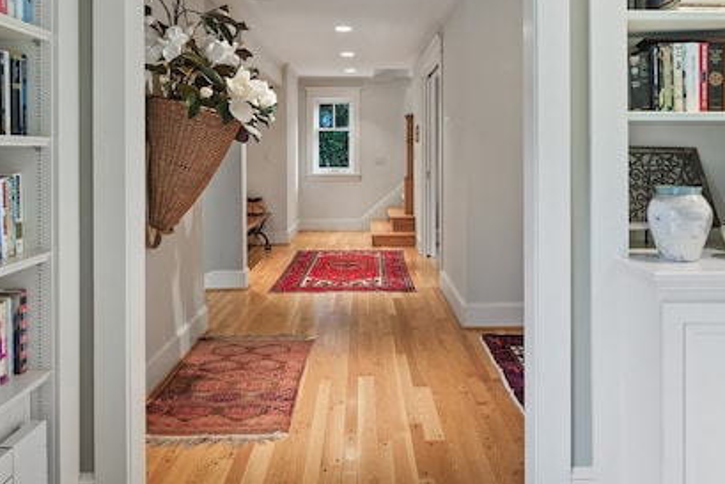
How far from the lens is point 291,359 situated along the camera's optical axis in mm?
4574

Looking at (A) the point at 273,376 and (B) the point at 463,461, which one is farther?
(A) the point at 273,376

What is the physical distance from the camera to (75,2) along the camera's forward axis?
226 centimetres

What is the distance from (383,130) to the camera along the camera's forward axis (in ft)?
40.1

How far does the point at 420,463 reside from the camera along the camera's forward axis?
2923 mm

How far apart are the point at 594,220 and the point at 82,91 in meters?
1.58

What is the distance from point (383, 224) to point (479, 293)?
5.72 m

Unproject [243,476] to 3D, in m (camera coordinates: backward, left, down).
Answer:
(-2.83, 0.44, 0.87)

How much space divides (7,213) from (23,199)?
0.09 meters

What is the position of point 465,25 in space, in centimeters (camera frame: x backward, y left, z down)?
(-537, -72, -152)

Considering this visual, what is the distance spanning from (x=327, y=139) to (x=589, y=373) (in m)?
10.3

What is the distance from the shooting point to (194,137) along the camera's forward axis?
8.97 feet

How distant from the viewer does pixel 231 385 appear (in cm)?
403

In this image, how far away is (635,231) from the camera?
251 centimetres

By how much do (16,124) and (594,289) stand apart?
1716 millimetres

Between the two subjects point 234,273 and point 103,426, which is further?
point 234,273

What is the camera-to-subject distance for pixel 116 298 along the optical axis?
2331 millimetres

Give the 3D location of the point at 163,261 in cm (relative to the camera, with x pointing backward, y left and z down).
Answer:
(-417, 107, 11)

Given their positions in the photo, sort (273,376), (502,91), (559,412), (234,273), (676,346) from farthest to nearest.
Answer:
(234,273)
(502,91)
(273,376)
(559,412)
(676,346)

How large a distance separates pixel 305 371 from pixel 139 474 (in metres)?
1.90

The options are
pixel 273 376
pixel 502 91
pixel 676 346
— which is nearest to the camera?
pixel 676 346

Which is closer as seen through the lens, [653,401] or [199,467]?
[653,401]

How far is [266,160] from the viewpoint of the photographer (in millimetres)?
10511
